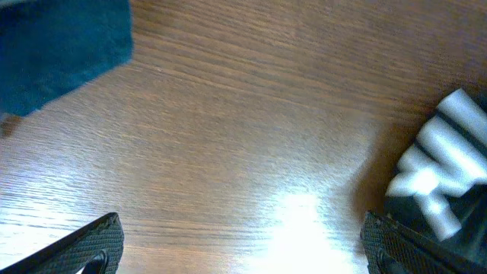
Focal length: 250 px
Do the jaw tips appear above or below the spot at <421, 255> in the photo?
Above
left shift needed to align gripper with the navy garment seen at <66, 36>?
Yes
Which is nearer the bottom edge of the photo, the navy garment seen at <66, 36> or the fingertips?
The fingertips
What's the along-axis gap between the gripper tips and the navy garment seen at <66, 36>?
Around 60 millimeters
